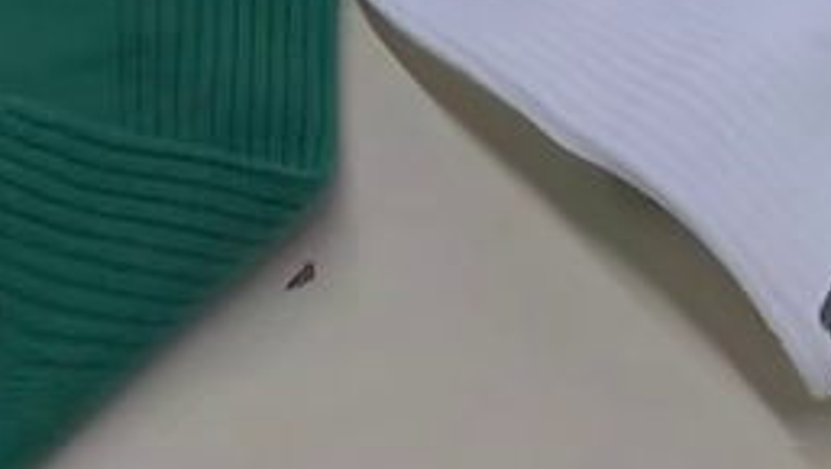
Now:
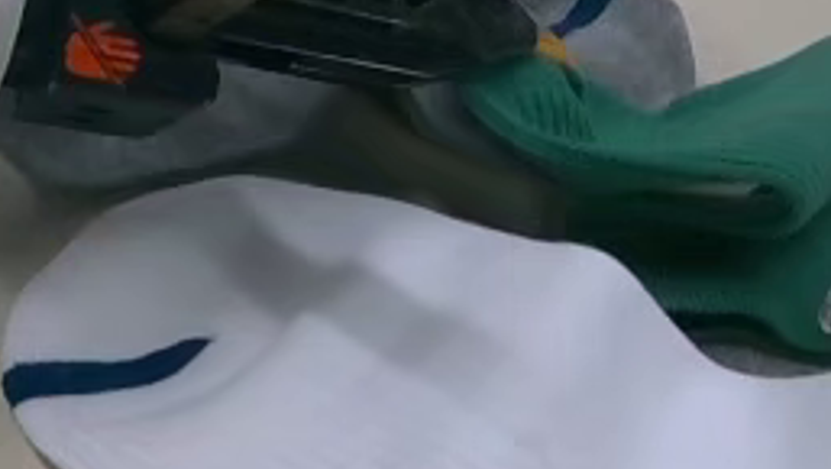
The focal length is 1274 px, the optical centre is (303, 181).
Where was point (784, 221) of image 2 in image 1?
out of view
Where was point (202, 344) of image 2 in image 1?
out of view
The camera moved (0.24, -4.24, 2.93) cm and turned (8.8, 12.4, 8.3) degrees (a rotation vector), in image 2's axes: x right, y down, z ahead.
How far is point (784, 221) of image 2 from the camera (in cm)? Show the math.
In image 1: out of view, so can't triangulate
Depth ≈ 25.9 cm
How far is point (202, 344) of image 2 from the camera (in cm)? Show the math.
In image 1: out of view, so can't triangulate
Depth ≈ 24.2 cm
